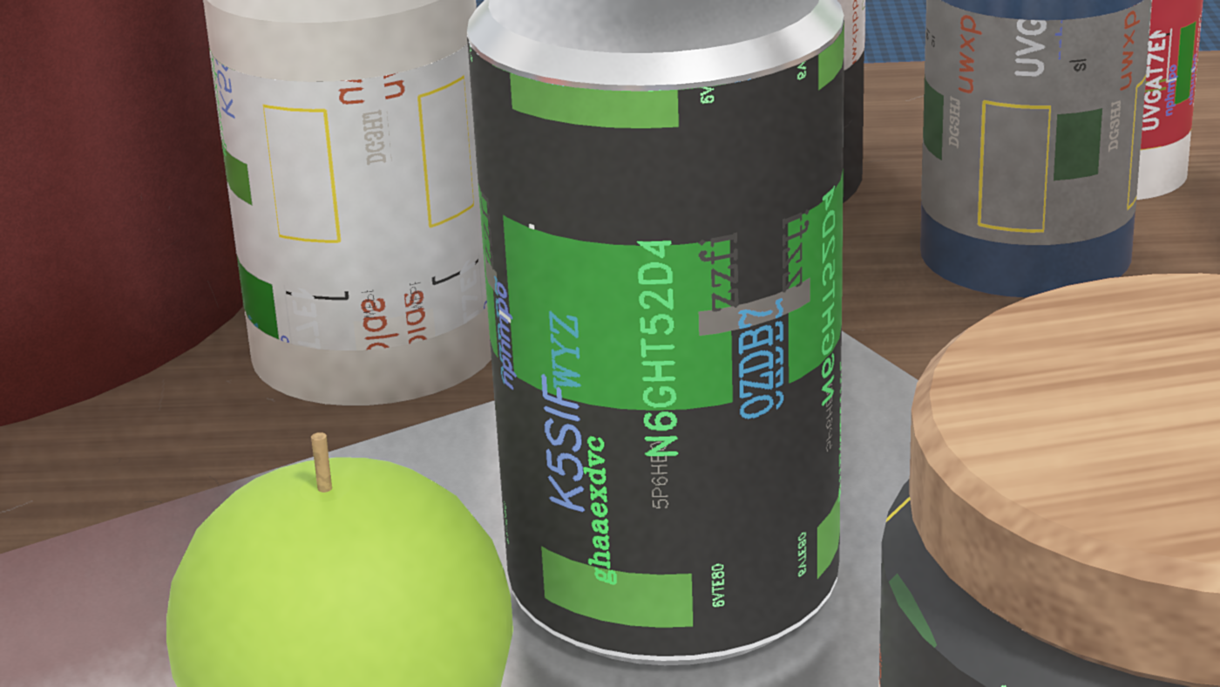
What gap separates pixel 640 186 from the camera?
0.361 meters

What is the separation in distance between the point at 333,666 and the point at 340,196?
0.564ft

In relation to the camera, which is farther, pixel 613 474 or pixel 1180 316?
pixel 613 474

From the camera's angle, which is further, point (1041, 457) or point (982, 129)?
point (982, 129)

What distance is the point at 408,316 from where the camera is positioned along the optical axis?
0.515 meters

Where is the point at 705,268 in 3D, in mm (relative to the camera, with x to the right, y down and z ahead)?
(16, -13, 368)

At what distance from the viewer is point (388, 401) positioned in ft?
1.717

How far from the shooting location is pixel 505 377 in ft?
1.306

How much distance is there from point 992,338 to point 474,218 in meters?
0.276

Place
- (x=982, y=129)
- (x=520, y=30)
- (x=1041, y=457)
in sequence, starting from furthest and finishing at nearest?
(x=982, y=129) → (x=520, y=30) → (x=1041, y=457)

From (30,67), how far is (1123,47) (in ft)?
0.855

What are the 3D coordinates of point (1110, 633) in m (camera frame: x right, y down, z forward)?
(0.051, 0.029, 0.220)

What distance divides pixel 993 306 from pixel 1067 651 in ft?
1.102

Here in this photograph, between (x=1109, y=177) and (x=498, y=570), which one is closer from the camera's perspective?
(x=498, y=570)

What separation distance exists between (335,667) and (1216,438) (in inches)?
6.47

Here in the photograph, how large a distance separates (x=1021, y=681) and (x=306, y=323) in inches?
12.29

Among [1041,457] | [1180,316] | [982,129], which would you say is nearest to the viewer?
[1041,457]

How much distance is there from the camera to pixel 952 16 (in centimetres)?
53.7

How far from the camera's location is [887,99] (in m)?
0.686

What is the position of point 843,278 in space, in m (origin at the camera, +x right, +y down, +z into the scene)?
(0.062, -0.017, 0.574)

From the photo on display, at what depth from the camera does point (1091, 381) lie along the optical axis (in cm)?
24.7

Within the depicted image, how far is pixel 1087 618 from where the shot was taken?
0.221 meters

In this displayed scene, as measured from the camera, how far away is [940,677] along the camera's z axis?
237mm
